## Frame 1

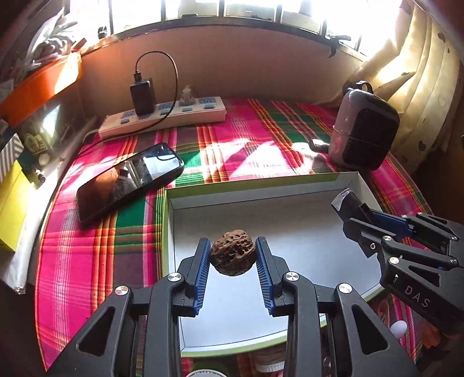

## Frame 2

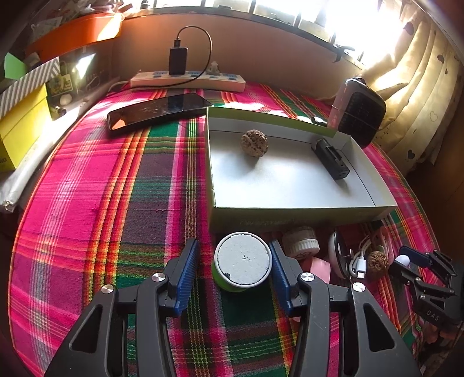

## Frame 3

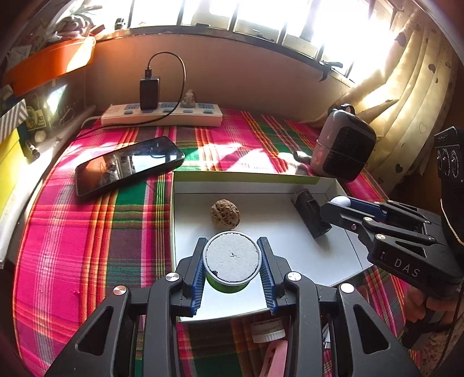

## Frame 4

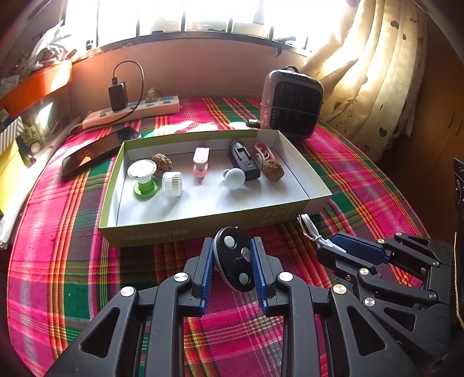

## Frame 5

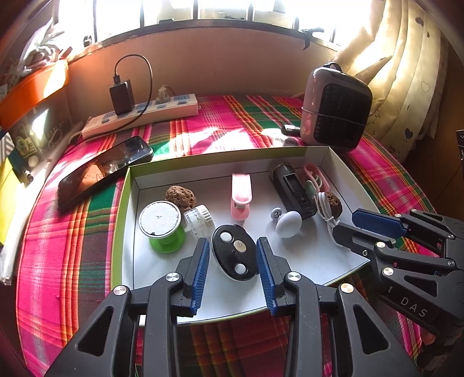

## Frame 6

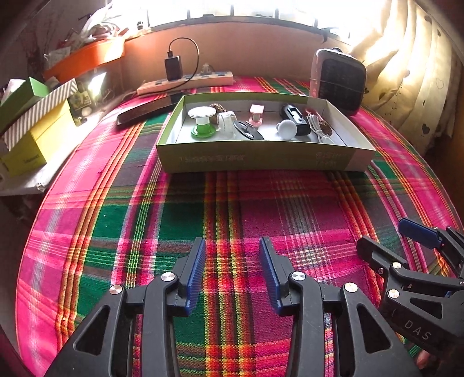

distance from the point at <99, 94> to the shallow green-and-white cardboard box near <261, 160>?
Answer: About 21 inches
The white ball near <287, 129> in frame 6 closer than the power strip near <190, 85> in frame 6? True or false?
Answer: True
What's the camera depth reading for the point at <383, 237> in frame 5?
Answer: About 4 inches
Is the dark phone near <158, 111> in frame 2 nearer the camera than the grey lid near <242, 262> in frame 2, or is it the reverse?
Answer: The grey lid
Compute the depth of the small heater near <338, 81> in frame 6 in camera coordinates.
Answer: About 9 inches
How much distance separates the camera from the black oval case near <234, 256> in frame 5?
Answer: About 5 inches
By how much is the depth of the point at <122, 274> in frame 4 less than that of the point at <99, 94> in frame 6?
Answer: 9 inches
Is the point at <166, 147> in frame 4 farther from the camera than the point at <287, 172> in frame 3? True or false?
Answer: False
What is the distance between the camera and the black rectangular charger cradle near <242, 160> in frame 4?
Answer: About 9 inches
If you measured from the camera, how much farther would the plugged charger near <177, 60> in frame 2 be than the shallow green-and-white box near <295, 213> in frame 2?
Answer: About 6 inches
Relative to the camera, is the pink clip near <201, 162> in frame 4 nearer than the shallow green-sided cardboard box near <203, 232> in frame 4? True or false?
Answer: False
